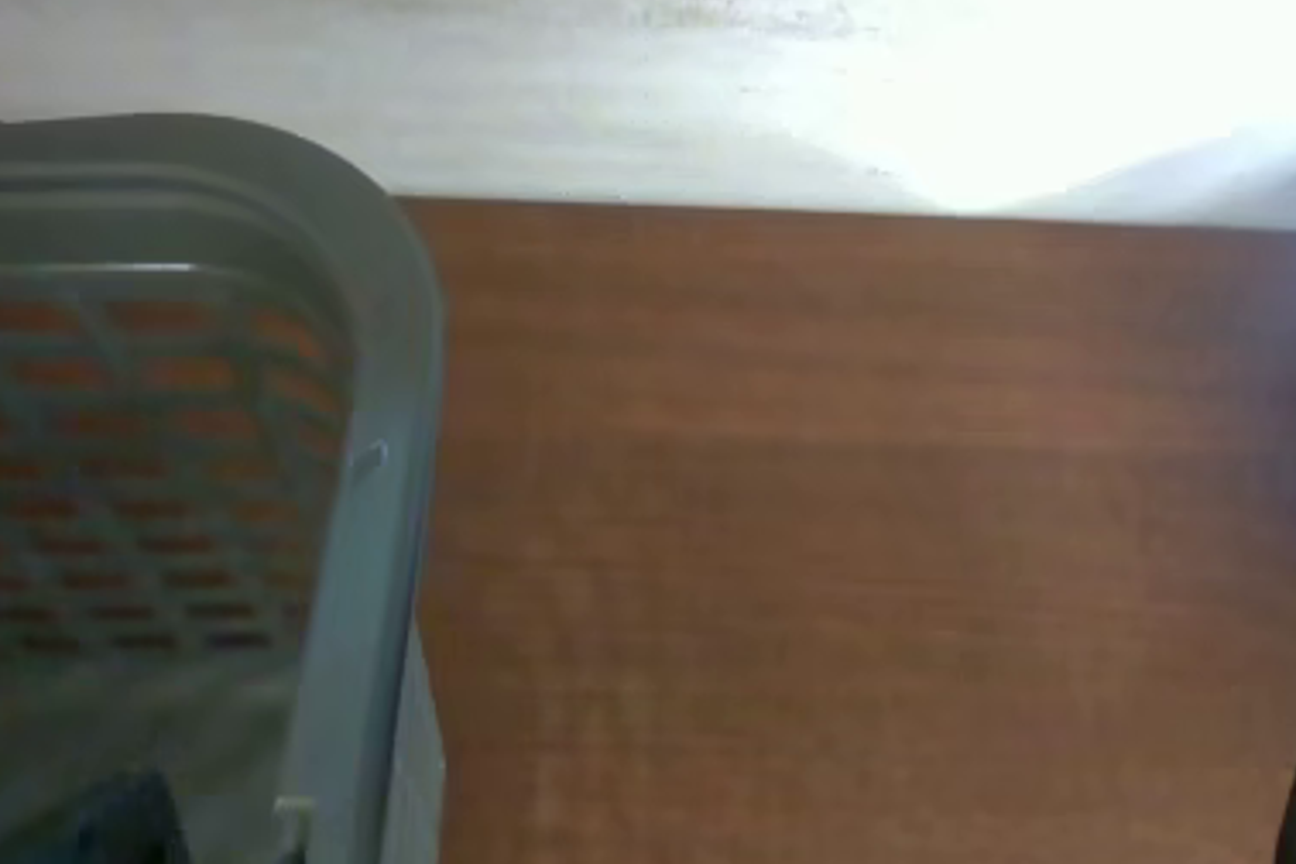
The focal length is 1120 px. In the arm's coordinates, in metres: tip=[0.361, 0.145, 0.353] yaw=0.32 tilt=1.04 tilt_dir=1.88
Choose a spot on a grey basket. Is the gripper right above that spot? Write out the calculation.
Grey basket: at (39, 351)
Where the gripper would land: below the picture
Error right in the picture ≈ -0.175 m
Error up in the picture ≈ 0.146 m
Picture right, in the arm's axes = (cos(yaw), sin(yaw)) = (cos(0.32), sin(0.32)) = (0.949, 0.315)
Picture up, in the arm's axes = (-sin(yaw), cos(yaw)) = (-0.315, 0.949)
Move = error right × picture right + error up × picture up = -0.175 × (0.949, 0.315) + 0.146 × (-0.315, 0.949) = (-0.212, 0.083) m
Target = tip + move = (0.361, 0.145) + (-0.212, 0.083) = (0.149, 0.228) m
Length of the move = √((-0.212)² + 0.083²) = 0.228 m
Lined up (within 0.02 m)? 0.228 ≥ 0.02, so no
